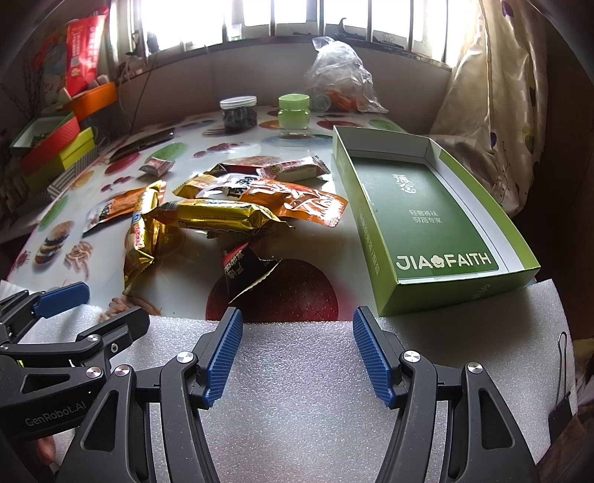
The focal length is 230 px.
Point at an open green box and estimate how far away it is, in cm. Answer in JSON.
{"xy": [427, 208], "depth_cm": 19.9}
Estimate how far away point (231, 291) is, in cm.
12.6
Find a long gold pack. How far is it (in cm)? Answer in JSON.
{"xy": [143, 237], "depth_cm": 15.3}
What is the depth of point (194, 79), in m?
0.484
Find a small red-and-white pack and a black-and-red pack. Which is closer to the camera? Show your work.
Small red-and-white pack: pixel (157, 165), depth ≈ 25.6 cm
Black-and-red pack: pixel (245, 270), depth ≈ 12.7 cm
Comparison: 12.7 < 25.6
Answer: black-and-red pack
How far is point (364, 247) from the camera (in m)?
0.161
